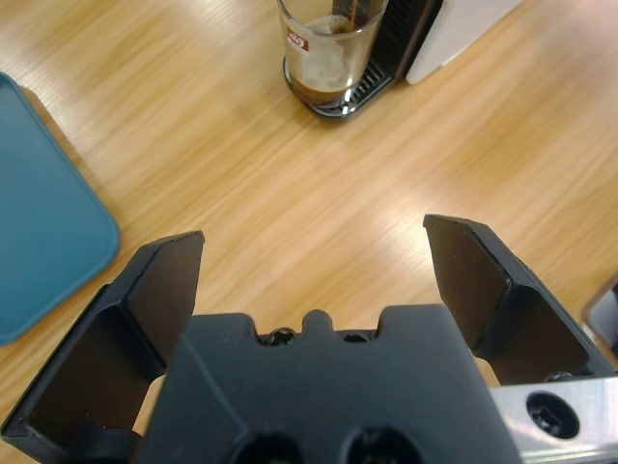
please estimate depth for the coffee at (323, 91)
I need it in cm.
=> 23.3 centimetres
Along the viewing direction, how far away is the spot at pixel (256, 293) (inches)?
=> 10.5 inches
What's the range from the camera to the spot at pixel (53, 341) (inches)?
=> 10.2 inches
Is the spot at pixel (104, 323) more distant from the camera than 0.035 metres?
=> Yes
